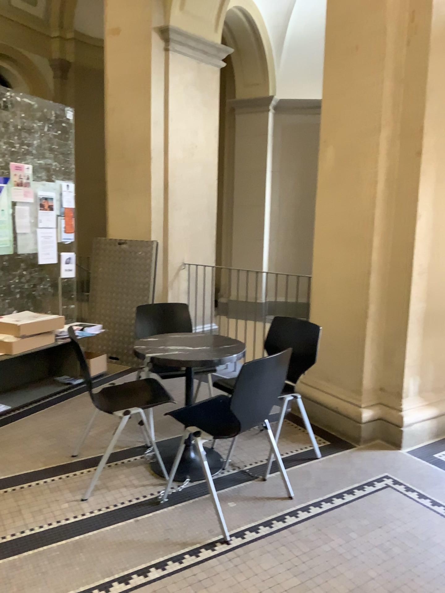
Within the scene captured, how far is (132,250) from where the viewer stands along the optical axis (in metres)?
4.82

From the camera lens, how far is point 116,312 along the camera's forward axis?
4.88 metres

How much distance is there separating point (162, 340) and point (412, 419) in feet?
5.64

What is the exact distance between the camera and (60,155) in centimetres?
434

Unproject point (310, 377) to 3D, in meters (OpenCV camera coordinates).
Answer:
(0.64, 0.61, 3.63)

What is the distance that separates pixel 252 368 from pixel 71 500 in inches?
45.4

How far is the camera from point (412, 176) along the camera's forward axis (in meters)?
3.10

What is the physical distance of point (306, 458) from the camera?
305cm

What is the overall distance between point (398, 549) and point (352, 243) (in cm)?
188

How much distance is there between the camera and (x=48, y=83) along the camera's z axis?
428 cm

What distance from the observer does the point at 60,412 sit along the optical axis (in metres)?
3.64

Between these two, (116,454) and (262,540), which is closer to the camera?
(262,540)

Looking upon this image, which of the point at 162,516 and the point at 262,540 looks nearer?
the point at 262,540

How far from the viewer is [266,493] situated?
2.61 metres

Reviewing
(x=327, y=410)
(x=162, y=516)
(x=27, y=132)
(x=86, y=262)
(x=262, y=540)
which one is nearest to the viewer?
(x=262, y=540)

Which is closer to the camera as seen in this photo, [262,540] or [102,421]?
[262,540]

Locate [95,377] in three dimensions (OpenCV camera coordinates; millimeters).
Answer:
(-1123, 725, 4340)

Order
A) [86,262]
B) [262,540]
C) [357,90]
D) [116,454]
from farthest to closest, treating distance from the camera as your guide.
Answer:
[86,262], [357,90], [116,454], [262,540]

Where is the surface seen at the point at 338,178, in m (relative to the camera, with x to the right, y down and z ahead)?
(0.78, -0.79, 3.38)

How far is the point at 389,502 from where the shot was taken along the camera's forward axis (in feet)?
8.35

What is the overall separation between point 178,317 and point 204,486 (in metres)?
1.36

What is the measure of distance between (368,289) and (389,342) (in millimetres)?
390

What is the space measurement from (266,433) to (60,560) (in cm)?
112
